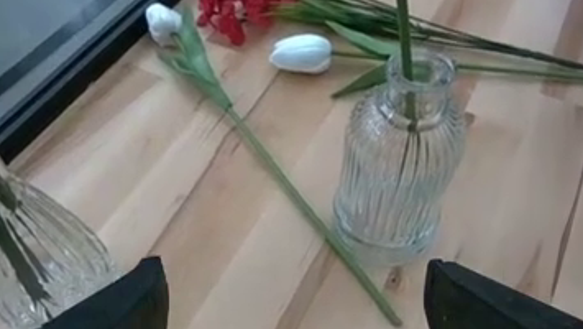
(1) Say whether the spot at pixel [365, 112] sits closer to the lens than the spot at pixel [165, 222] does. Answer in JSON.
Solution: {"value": true}
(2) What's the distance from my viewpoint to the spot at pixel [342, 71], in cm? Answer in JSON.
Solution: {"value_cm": 43.3}
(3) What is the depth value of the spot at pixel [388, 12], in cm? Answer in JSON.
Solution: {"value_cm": 45.7}
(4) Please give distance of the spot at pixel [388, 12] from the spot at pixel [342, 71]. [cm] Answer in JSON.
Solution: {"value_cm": 7.1}
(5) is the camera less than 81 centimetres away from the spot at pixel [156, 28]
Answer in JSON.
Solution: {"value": true}
